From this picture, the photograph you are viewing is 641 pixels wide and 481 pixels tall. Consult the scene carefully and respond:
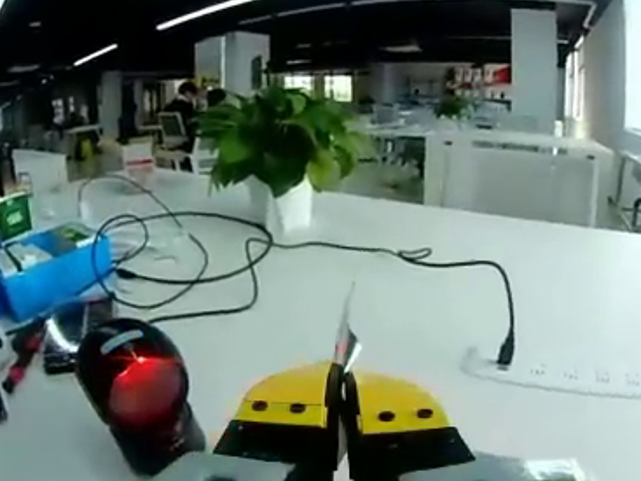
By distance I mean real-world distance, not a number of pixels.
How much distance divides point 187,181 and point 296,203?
69.1cm

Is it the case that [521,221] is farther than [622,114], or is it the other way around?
[622,114]

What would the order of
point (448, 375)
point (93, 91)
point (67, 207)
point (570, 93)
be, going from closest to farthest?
point (448, 375) < point (67, 207) < point (570, 93) < point (93, 91)

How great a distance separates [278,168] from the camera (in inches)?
27.74

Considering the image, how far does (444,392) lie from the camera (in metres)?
0.351

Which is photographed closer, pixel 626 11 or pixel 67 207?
pixel 67 207

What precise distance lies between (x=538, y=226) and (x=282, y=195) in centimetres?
59.6

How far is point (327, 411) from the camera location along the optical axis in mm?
85

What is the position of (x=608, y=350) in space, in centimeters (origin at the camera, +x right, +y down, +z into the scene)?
(35.6, 15.7, 35.1)

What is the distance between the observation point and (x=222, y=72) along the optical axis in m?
4.764

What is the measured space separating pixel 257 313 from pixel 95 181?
1236 mm

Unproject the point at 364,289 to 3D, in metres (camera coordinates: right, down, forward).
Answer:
(0.067, 0.077, 0.570)

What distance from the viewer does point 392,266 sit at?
0.638m

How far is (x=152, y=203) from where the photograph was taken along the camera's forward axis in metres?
1.035

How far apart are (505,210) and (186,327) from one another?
2.756 feet

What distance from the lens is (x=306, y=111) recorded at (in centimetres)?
67.8

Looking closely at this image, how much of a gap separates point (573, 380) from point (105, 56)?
21.230 feet

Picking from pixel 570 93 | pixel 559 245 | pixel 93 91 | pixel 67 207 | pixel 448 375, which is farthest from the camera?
pixel 93 91

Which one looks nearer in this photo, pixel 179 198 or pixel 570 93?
pixel 179 198

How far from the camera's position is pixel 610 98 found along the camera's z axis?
2.983 m

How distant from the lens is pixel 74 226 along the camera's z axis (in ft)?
1.970

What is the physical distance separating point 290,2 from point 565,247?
4.793 m

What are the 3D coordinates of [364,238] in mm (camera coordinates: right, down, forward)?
(91, -3, 767)
